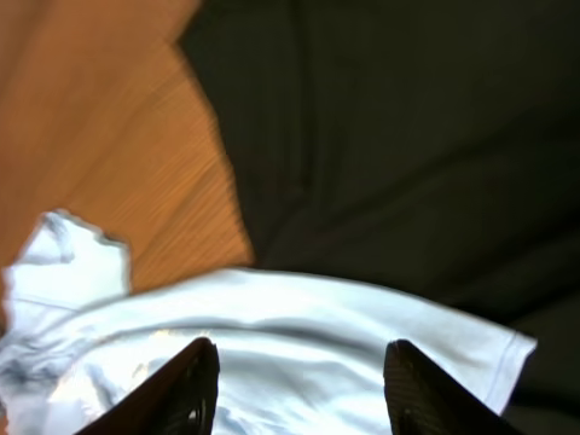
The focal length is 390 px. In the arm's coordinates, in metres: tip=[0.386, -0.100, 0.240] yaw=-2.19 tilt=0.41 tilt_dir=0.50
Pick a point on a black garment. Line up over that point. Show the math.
Black garment: pixel (454, 133)
Where the gripper would land: (413, 189)
Error right in the image ≈ 0.027 m
Error up in the image ≈ 0.045 m
Image right, in the arm's axes = (cos(yaw), sin(yaw)) = (cos(-2.19), sin(-2.19)) = (-0.580, -0.814)
Image up, in the arm's axes = (-sin(yaw), cos(yaw)) = (0.814, -0.580)
Move = error right * image right + error up * image up = 0.027 * (-0.580, -0.814) + 0.045 * (0.814, -0.580) = (0.021, -0.048) m
Goal = tip + move = (0.386, -0.100) + (0.021, -0.048) = (0.407, -0.148) m
Distance to move = sqrt(0.021^2 + (-0.048)^2) = 0.052 m
Lined up before the move (within 0.02 m)? 0.052 >= 0.02, so no
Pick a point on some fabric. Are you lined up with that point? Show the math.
Fabric: pixel (301, 330)
Where the gripper would land: (413, 189)
Error right in the image ≈ -0.098 m
Error up in the image ≈ -0.151 m
Image right, in the arm's axes = (cos(yaw), sin(yaw)) = (cos(-2.19), sin(-2.19)) = (-0.580, -0.814)
Image up, in the arm's axes = (-sin(yaw), cos(yaw)) = (0.814, -0.580)
Move = error right * image right + error up * image up = -0.098 * (-0.580, -0.814) + (-0.151) * (0.814, -0.580) = (-0.066, 0.167) m
Goal = tip + move = (0.386, -0.100) + (-0.066, 0.167) = (0.320, 0.067) m
Distance to move = sqrt((-0.066)^2 + 0.167^2) = 0.180 m
Lined up (within 0.02 m)? 0.180 >= 0.02, so no
